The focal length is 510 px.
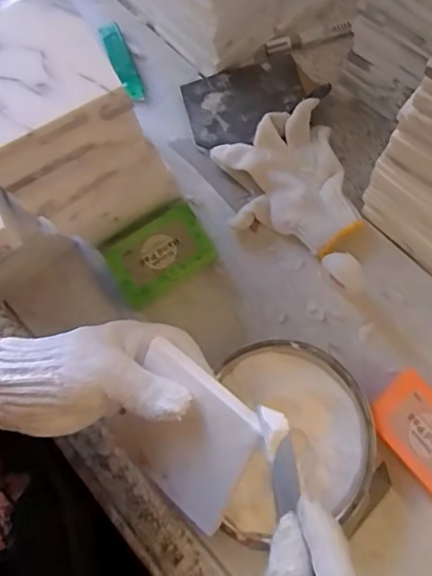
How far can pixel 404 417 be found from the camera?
17.71 inches

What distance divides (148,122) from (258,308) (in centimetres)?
24.1

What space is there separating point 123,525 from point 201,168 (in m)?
0.335

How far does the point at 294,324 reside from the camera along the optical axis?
501 mm

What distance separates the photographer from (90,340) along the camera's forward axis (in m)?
0.385

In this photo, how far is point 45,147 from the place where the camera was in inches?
13.36

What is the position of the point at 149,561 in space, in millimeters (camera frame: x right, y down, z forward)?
(-51, 222, 505)

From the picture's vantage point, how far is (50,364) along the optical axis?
0.374m

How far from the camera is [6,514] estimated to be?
0.388m

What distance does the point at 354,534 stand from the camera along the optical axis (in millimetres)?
471

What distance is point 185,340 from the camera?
1.333 feet

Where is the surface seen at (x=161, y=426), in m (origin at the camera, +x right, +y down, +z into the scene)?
(-0.036, 0.093, 0.403)

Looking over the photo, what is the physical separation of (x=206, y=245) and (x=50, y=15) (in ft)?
0.795

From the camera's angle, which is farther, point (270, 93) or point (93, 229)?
point (270, 93)

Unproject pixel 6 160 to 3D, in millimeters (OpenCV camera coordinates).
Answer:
(-132, -83, 334)

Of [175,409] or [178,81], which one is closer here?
[175,409]

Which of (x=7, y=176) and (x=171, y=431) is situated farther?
(x=171, y=431)

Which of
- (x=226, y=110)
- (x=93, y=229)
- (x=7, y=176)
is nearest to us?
(x=7, y=176)

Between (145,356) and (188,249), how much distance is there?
13.6 cm

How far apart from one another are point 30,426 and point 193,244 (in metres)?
0.199

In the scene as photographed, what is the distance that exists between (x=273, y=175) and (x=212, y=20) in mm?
165

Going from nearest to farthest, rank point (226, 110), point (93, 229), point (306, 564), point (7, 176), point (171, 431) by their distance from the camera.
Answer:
point (306, 564), point (7, 176), point (171, 431), point (93, 229), point (226, 110)

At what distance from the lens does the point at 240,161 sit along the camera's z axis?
1.659ft
